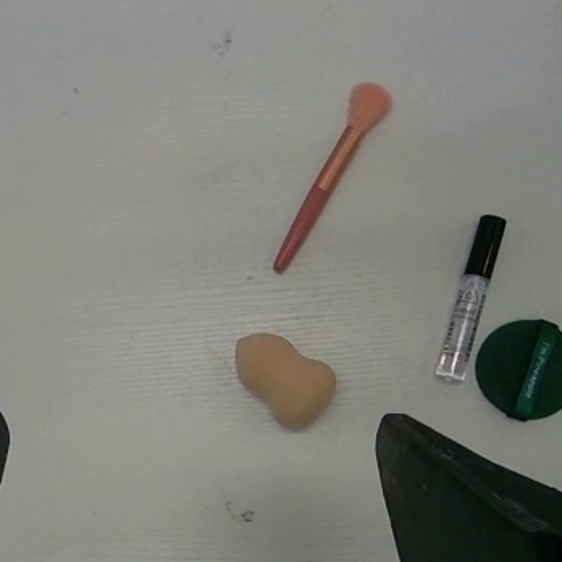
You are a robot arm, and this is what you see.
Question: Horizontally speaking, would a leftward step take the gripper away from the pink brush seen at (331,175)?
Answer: Yes.

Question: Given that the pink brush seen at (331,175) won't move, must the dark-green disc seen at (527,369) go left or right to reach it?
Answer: Left.

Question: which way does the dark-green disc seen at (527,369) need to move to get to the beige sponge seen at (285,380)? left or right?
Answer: Left.

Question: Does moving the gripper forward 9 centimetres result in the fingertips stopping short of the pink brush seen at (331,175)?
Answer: Yes.

